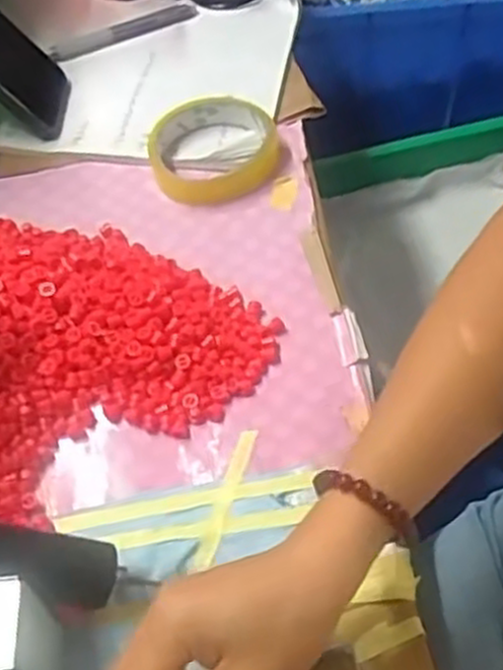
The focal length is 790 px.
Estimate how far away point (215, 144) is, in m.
0.566
